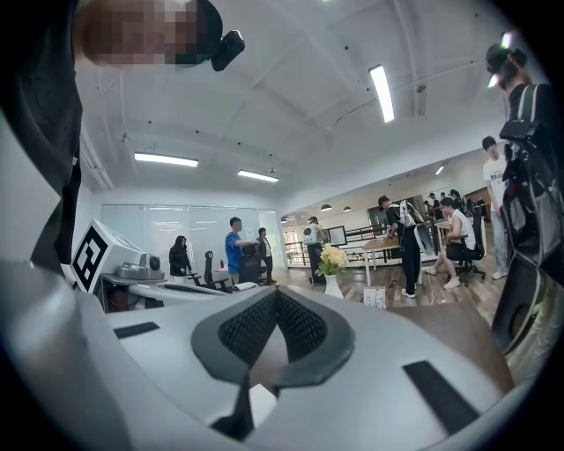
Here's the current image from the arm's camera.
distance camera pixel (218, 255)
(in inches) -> 125.5 in.
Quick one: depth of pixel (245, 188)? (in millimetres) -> 4259 mm.
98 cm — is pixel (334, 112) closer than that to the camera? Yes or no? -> No.
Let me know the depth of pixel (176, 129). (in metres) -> 1.952 m.
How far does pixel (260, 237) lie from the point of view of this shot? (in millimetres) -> 3440 mm.
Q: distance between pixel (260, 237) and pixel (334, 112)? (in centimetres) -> 351.1 cm.
